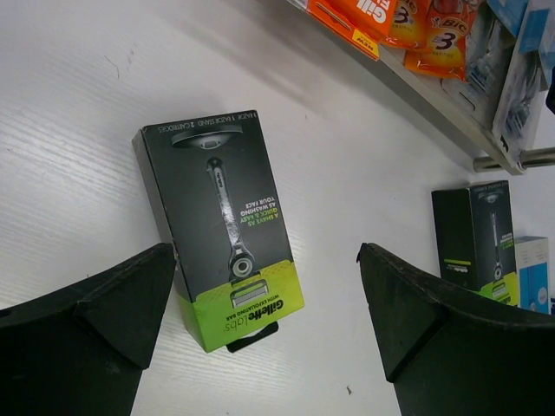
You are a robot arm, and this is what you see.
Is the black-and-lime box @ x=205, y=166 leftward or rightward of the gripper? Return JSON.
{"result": "left"}
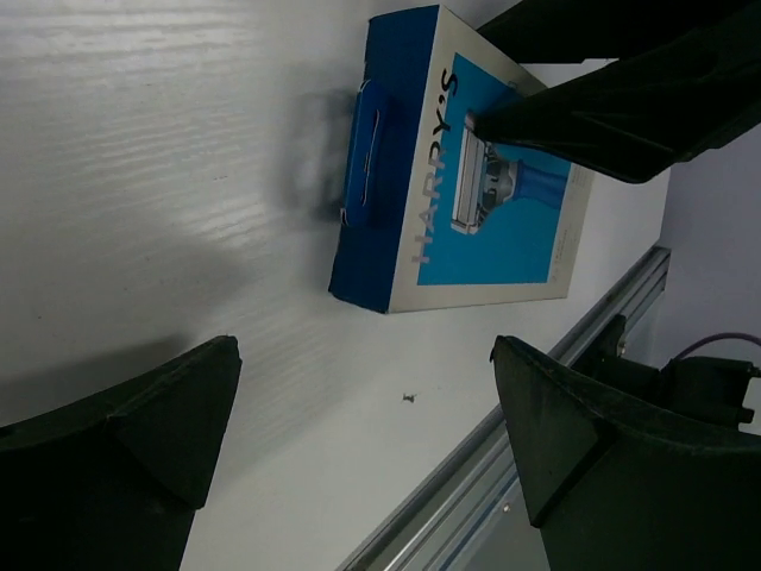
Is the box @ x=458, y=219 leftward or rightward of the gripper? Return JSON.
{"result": "right"}
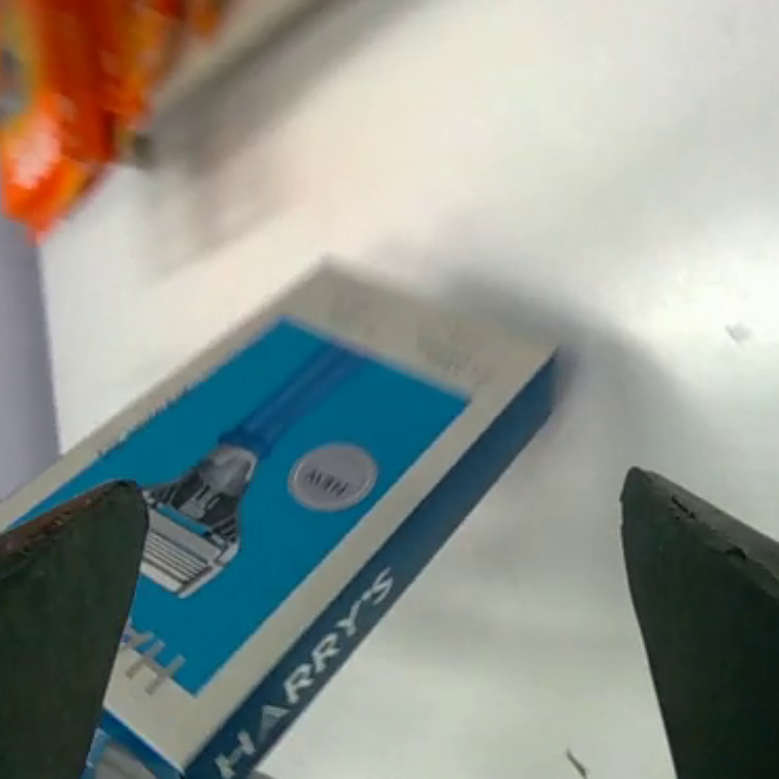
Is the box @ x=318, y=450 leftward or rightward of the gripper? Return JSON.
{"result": "left"}
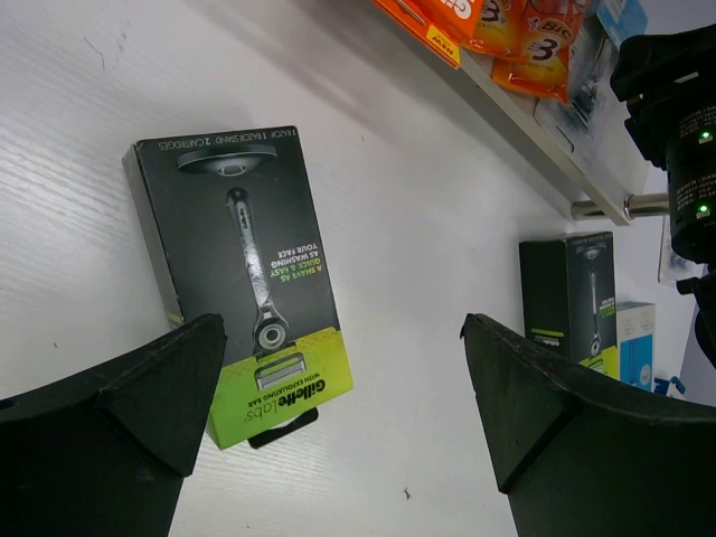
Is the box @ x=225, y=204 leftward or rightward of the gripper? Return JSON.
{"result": "left"}
